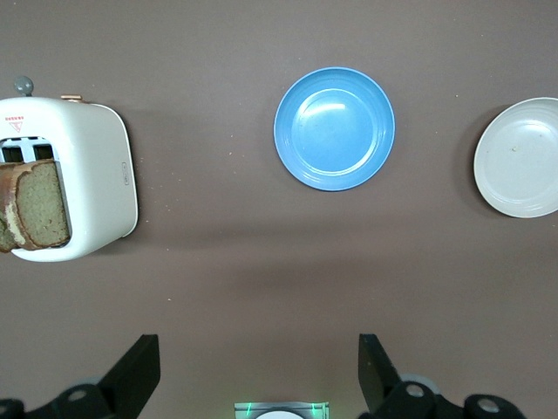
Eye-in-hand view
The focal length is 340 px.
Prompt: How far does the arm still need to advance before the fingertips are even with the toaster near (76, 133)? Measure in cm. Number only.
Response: 29.6

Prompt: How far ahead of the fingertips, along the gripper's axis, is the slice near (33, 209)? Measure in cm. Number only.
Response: 24.5

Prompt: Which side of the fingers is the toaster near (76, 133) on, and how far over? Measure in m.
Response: left 0.264

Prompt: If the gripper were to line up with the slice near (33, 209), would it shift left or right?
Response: left

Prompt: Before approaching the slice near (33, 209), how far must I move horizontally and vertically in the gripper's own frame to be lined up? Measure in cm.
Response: left 29.0 and up 4.5

